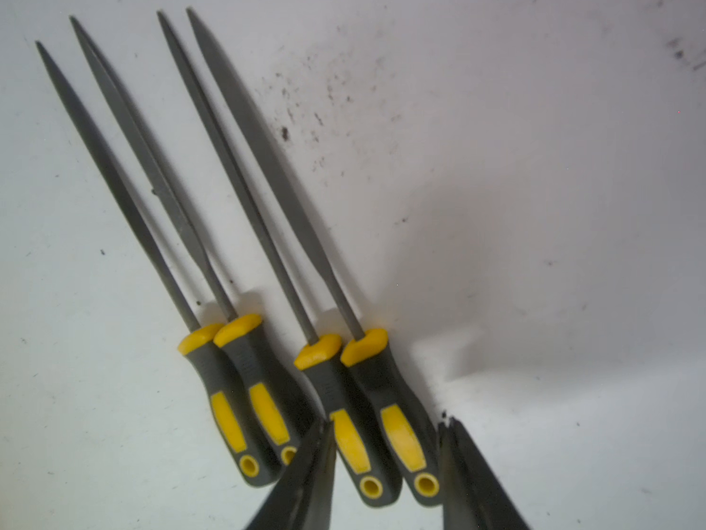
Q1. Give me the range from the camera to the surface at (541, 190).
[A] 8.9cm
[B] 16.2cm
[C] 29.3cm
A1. [A]

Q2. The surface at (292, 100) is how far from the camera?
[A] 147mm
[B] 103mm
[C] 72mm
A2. [B]

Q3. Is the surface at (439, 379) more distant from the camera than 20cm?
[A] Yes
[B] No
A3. [B]

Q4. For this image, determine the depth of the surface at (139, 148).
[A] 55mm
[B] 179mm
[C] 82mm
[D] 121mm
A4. [D]

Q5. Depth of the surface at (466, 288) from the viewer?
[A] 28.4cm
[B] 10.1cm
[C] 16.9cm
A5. [B]

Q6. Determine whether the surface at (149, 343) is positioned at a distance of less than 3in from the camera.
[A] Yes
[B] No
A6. [B]

